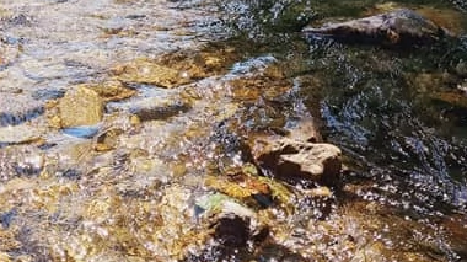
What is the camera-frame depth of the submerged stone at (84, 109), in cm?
368.0
